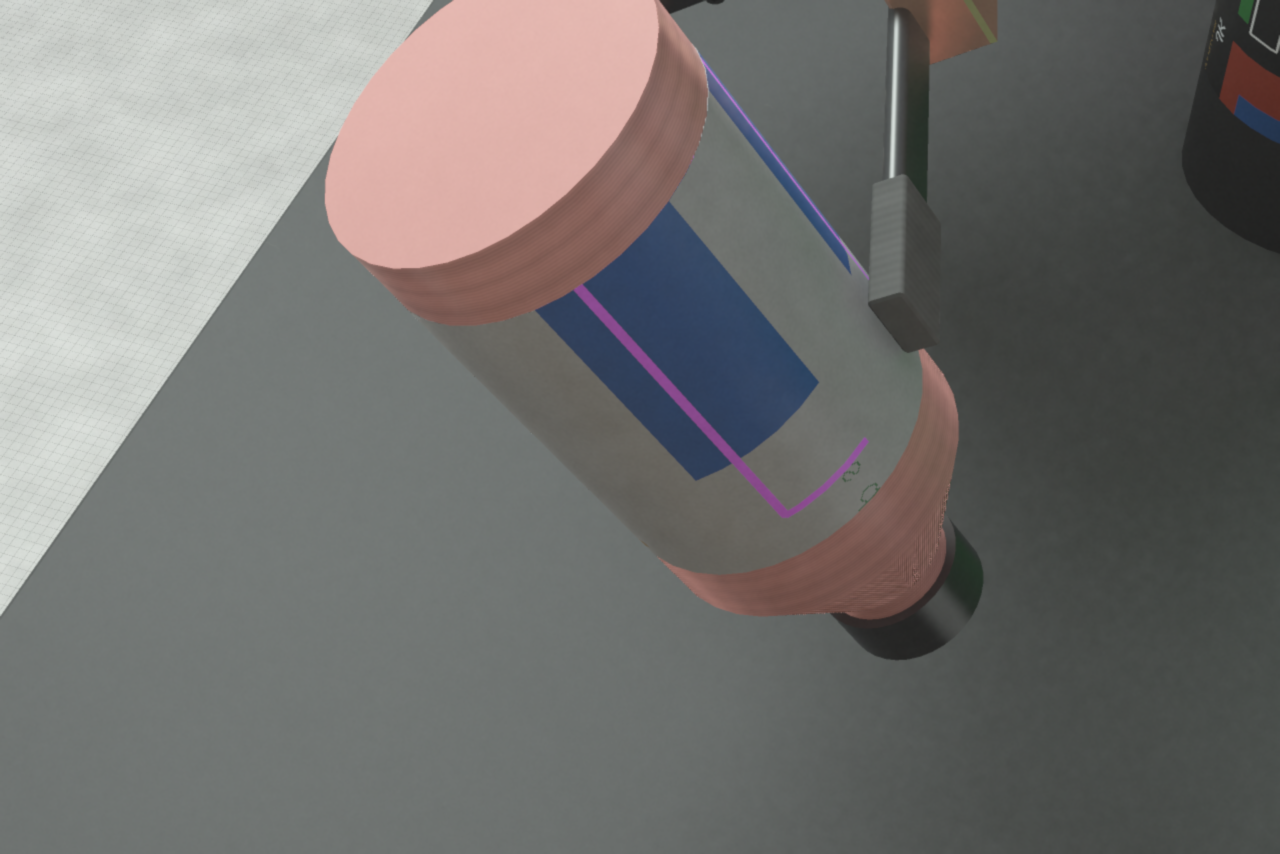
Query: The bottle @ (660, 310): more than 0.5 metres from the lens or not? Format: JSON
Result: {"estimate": false}
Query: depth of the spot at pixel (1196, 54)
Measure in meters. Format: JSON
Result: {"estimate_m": 0.771}
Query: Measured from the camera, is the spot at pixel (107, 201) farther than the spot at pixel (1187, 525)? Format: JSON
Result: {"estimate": true}
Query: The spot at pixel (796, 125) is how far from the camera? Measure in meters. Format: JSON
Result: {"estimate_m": 0.745}
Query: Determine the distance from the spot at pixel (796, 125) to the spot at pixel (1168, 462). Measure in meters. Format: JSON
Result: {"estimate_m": 0.178}
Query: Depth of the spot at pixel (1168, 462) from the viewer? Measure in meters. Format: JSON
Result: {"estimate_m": 0.643}
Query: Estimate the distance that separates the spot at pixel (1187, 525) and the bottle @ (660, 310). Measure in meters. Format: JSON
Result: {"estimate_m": 0.319}
